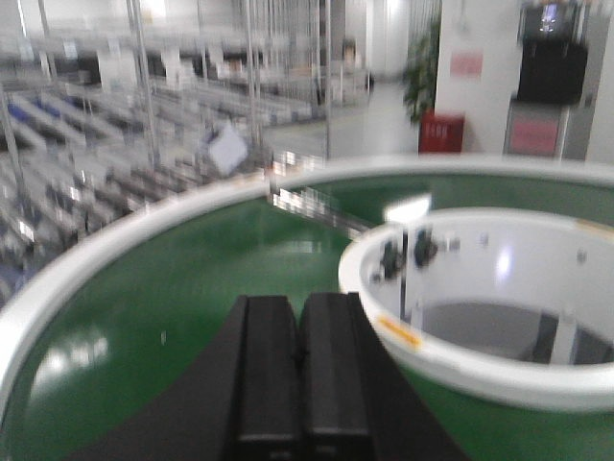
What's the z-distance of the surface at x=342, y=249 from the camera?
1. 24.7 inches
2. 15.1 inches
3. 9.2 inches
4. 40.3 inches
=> 4
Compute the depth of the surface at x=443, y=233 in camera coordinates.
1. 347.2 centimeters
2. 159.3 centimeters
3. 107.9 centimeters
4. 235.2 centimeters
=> 3
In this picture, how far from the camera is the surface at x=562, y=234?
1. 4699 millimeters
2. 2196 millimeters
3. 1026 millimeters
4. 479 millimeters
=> 3
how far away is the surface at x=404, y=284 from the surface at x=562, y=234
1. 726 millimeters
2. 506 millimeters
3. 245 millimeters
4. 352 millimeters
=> 4
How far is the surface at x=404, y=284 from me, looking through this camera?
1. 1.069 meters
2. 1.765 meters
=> 1
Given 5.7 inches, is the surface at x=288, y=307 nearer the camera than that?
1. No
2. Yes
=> 2
